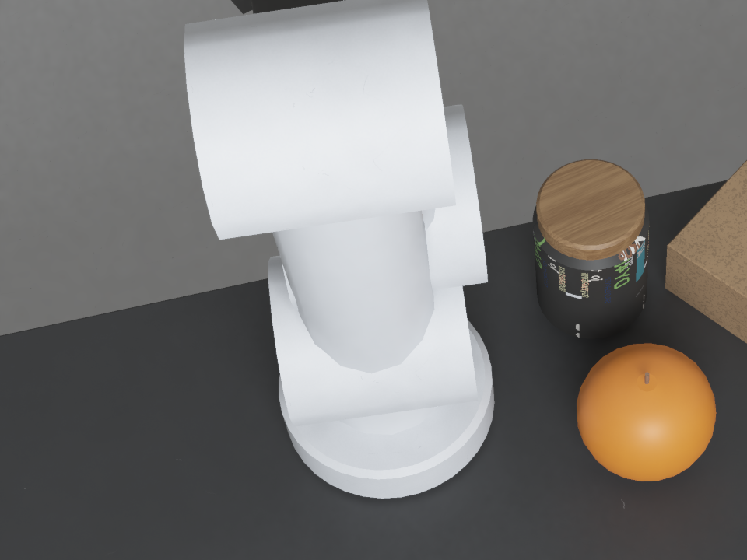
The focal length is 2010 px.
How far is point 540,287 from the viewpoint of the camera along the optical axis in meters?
1.234

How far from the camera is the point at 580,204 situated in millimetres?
1174

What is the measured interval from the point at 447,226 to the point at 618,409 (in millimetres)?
170

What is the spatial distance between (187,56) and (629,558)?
1.525ft

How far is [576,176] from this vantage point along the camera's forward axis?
1.185 m

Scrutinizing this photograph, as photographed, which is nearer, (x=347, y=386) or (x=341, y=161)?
(x=341, y=161)

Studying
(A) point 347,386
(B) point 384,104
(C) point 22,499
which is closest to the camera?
(B) point 384,104

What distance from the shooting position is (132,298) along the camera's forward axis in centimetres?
216.1

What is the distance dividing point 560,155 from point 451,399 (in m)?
1.087

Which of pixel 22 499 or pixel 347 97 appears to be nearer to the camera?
pixel 347 97

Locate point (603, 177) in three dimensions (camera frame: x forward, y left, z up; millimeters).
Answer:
(1182, -135, 60)

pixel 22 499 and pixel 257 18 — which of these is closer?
pixel 257 18

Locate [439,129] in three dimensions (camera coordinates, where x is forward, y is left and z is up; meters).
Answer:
(0.856, -0.028, 0.064)

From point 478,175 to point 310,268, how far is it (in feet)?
4.026

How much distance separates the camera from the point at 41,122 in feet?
7.524

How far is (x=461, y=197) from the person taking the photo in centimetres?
105.3

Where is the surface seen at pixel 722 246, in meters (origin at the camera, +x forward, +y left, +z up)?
(1.215, -0.210, 0.020)

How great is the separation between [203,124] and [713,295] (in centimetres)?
46.8

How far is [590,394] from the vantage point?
116.4 cm

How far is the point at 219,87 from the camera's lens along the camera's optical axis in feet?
2.811

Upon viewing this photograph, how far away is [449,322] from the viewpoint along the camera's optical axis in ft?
3.642

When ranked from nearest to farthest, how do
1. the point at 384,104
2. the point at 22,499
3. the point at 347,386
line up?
the point at 384,104 < the point at 347,386 < the point at 22,499

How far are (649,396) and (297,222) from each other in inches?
13.02
